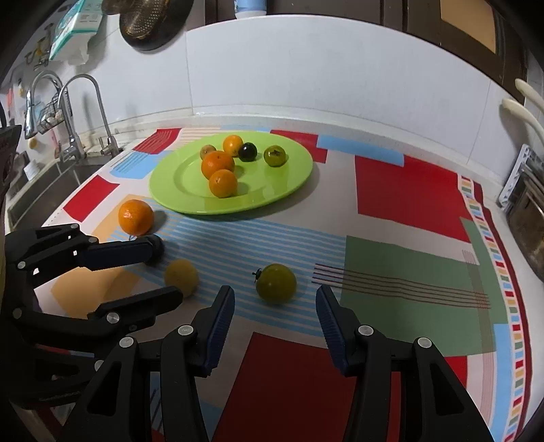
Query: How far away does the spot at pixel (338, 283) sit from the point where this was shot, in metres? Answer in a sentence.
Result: The estimated depth of the spot at pixel (338, 283) from the camera is 0.158 metres.
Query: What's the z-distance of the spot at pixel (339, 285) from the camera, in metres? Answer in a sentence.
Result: Looking through the camera, the spot at pixel (339, 285) is about 0.156 metres away.
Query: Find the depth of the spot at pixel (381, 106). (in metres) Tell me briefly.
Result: The depth of the spot at pixel (381, 106) is 0.273 metres.
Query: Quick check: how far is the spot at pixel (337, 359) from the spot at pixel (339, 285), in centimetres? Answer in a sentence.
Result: From the spot at pixel (337, 359) to the spot at pixel (339, 285) it is 8.8 centimetres.
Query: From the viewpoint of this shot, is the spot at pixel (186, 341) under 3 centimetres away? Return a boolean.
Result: False
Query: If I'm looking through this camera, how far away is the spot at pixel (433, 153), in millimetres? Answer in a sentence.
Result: Seen from the camera, the spot at pixel (433, 153) lies at a depth of 278 millimetres.
